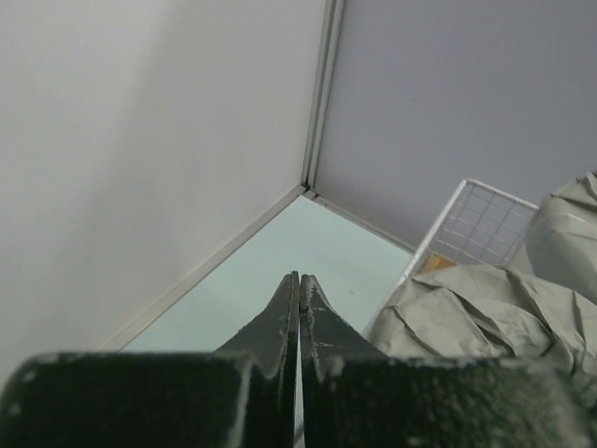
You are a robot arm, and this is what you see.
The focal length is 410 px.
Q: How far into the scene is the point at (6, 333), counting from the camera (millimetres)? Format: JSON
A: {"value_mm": 484}
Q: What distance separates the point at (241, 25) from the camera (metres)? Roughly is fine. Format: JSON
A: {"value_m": 0.58}
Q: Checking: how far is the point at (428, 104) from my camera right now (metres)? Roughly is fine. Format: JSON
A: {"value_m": 0.76}
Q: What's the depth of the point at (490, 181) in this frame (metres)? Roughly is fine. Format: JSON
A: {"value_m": 0.76}
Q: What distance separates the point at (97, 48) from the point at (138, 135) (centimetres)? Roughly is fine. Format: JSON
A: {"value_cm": 12}
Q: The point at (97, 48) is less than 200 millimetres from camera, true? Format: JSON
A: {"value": false}
